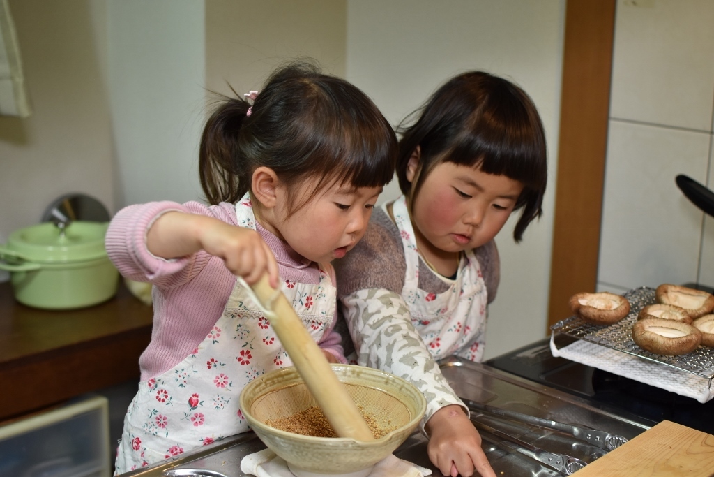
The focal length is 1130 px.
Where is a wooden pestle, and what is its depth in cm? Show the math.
Position in the image: (313, 365)
Edge pixels: (259, 281), (360, 440)
Size in pixels = sqrt((360 - 259)^2 + (440 - 281)^2) = 188 px
Physical size: about 20.1 cm
Depth = focal length * physical size / size in pixels = 1130 * 20.1 / 188 = 120.8 cm
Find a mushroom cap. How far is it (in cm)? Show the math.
Position in the image: (665, 336)
Edge pixels: (632, 332), (701, 341)
Size in pixels = sqrt((701 - 632)^2 + (341 - 332)^2) = 70 px
Physical size: about 9.1 cm
Depth = focal length * physical size / size in pixels = 1130 * 9.1 / 70 = 146.9 cm
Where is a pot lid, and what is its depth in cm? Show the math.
Position in the image: (60, 241)
Edge pixels: (7, 244), (103, 239)
Size in pixels = sqrt((103 - 7)^2 + (244 - 239)^2) = 96 px
Physical size: about 18.0 cm
Depth = focal length * physical size / size in pixels = 1130 * 18.0 / 96 = 211.9 cm
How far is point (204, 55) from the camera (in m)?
2.108
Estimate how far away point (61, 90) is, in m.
2.267
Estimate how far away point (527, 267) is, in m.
2.360
